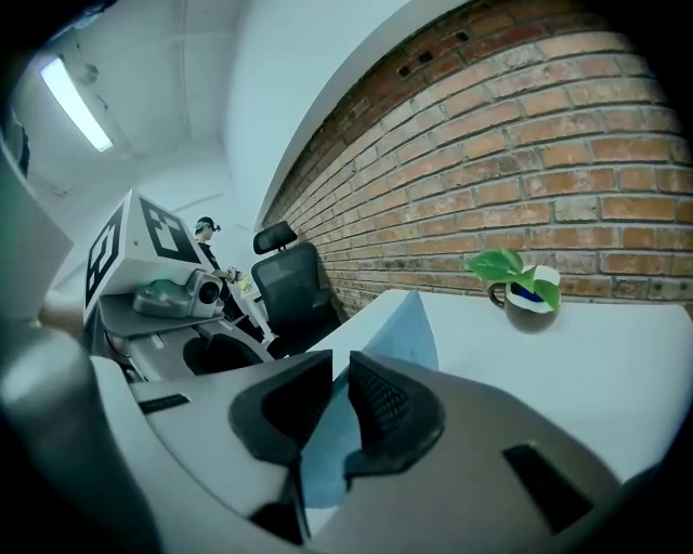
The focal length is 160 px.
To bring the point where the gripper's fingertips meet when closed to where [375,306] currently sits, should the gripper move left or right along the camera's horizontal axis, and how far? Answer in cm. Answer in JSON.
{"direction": "right", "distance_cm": 9.7}

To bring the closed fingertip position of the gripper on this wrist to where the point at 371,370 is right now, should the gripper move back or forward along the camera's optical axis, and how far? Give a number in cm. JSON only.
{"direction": "back", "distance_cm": 2.6}

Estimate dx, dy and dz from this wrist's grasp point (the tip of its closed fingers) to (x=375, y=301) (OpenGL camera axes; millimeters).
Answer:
(102, -37, -392)

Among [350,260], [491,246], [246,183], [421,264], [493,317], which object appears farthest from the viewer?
[246,183]

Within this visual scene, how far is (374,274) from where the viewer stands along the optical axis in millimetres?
760

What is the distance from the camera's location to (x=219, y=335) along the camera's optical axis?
103mm

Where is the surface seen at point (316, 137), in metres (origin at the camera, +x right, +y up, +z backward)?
(-0.132, 0.645, -0.651)

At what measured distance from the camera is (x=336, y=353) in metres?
0.336

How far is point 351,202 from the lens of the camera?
26.82 inches

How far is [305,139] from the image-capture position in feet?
2.003

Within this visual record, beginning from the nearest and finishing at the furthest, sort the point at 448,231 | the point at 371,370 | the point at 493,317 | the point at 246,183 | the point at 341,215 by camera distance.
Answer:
the point at 371,370 < the point at 493,317 < the point at 448,231 < the point at 341,215 < the point at 246,183

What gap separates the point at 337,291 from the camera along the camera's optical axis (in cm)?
114.1

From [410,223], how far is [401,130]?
295mm

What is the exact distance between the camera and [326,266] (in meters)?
1.106

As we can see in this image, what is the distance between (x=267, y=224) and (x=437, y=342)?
6.810 feet

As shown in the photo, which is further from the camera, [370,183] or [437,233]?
[370,183]

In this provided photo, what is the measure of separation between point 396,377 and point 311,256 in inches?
41.39

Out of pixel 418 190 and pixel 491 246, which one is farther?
pixel 418 190

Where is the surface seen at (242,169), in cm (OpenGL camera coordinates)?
(-106.3, 107.3, -137.6)

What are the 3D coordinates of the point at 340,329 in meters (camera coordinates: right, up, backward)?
(-0.010, -0.151, -0.419)

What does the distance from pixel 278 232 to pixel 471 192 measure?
1.111 metres

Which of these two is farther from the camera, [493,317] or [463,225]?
[463,225]

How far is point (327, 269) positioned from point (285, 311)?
410 mm

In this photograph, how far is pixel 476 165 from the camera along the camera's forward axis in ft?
0.945

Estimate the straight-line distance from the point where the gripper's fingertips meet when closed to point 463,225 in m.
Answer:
0.467

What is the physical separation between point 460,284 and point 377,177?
17.87 inches

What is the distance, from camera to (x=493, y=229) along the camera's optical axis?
1.057 feet
